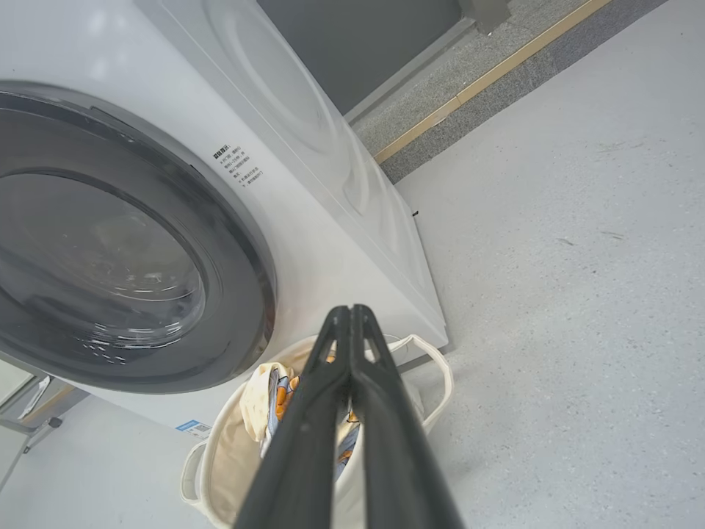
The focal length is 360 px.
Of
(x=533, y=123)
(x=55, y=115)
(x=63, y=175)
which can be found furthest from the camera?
(x=533, y=123)

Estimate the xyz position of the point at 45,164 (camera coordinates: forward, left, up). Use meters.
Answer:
(0.406, 0.348, 0.113)

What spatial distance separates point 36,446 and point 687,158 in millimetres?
3094

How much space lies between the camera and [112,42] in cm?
34.9

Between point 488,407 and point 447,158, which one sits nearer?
point 488,407

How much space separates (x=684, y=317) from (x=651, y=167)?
0.336 meters

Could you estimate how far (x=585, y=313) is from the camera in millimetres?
575

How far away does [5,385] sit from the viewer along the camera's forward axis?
2.205 metres

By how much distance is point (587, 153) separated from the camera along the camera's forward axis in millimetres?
801

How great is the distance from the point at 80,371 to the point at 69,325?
0.083 meters

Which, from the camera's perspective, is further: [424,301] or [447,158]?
[447,158]

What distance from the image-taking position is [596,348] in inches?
20.74

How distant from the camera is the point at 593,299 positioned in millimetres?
581

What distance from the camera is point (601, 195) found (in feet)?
2.327

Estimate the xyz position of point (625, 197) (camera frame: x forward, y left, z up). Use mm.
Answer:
(672, -508, 126)

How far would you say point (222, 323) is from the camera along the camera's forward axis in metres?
0.549

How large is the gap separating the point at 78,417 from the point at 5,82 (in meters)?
2.121

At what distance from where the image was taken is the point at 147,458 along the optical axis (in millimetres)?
1114

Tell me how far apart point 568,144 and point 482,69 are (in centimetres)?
37.1

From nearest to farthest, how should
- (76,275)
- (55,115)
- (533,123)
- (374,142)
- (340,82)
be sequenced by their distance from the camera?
(55,115) < (76,275) < (533,123) < (374,142) < (340,82)

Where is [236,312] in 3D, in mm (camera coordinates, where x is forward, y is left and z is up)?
(526, 171, -71)

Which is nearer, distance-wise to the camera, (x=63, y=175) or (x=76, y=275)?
(x=63, y=175)

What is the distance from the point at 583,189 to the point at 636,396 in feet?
1.476
